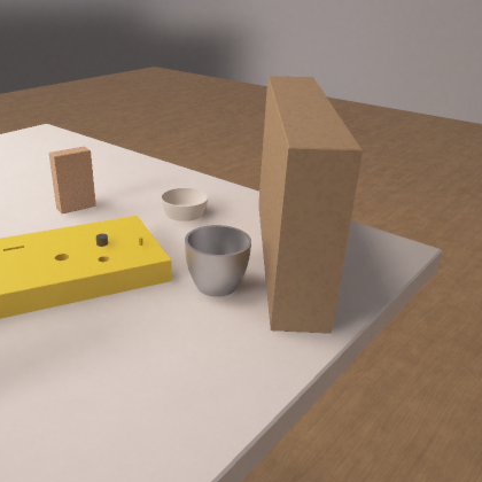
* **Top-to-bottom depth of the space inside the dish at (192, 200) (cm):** 1.9
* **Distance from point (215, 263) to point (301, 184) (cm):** 11.4
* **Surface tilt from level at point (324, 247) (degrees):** 90
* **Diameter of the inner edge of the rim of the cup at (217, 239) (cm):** 5.5
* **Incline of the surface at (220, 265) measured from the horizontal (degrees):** 86
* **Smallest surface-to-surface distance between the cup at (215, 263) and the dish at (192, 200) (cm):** 11.0
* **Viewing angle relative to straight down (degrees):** 62
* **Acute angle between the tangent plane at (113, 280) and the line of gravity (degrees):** 0
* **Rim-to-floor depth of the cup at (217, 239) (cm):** 4.7
